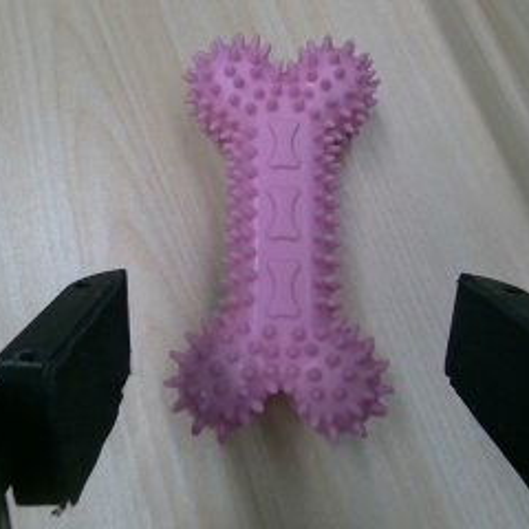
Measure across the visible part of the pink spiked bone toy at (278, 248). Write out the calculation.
Real size ~ 9.4 cm
Edge pixels: (278, 65), (278, 391)
Size in the image = 391 - 65 = 326 px
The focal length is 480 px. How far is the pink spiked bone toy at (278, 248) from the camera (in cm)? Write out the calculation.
Depth = focal length * real size / size in the image = 480 * 9.4 / 326 = 13.8 cm
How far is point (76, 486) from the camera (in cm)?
7.3
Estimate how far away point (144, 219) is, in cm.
16.0
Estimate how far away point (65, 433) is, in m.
0.070
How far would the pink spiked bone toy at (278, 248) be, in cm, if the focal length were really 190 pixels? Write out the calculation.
Depth = focal length * real size / size in the image = 190 * 9.4 / 326 = 5.5 cm
